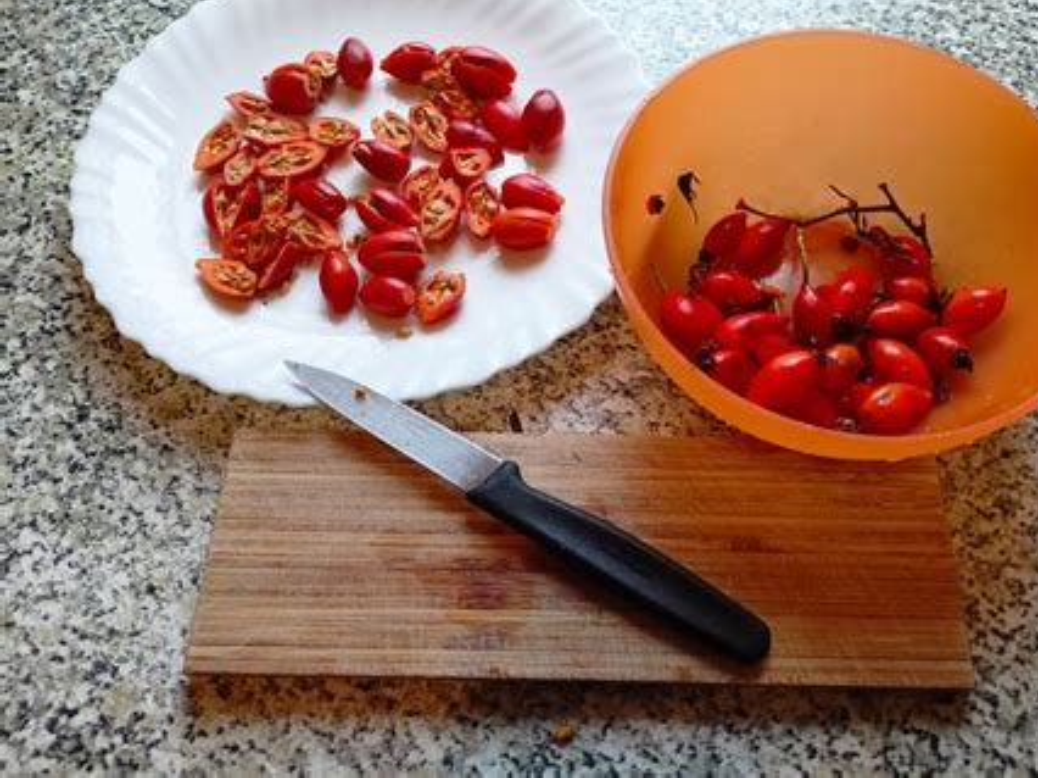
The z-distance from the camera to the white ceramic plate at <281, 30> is 0.827m.
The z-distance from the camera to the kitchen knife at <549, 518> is 0.643m.
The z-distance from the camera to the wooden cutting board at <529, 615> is 0.640m.
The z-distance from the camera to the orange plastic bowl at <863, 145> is 0.754m.
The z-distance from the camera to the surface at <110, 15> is 0.855m.
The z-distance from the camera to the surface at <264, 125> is 0.785m.
